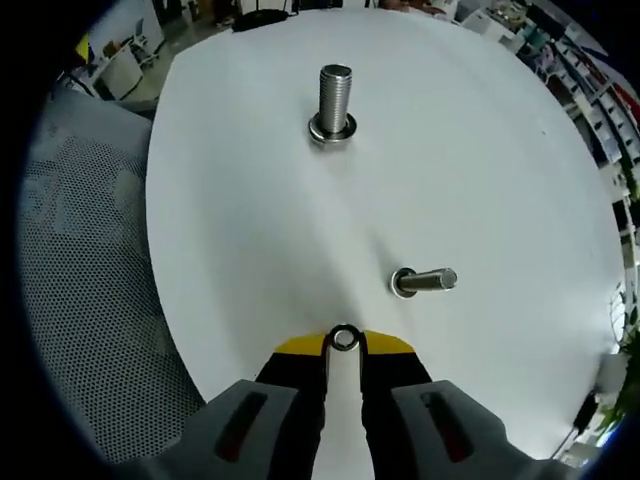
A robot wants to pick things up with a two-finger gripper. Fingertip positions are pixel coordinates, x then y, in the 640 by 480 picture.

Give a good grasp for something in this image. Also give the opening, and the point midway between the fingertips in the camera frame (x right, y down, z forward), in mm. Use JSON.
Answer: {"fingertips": [[418, 252], [422, 309]], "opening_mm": 32, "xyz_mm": [47, 22, 108]}

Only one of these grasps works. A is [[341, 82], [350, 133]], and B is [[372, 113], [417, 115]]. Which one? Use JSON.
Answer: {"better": "A", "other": "misses"}

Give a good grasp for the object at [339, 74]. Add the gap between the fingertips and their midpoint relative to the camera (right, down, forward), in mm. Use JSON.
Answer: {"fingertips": [[297, 107], [367, 108]], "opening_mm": 48, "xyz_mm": [-1, -92, 124]}

